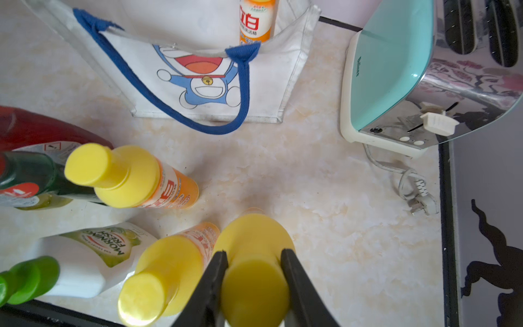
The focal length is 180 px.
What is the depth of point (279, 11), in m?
0.245
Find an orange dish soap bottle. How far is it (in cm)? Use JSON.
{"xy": [131, 179], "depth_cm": 15.2}
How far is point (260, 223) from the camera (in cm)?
11.5
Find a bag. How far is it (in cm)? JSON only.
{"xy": [175, 78], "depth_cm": 31.2}
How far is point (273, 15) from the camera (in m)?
0.266
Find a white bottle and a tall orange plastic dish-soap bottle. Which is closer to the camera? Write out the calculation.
White bottle: pixel (84, 260), depth ≈ 19.0 cm
Tall orange plastic dish-soap bottle: pixel (255, 22), depth ≈ 27.3 cm
Depths: 19.0 < 27.3
Closer to the camera: white bottle
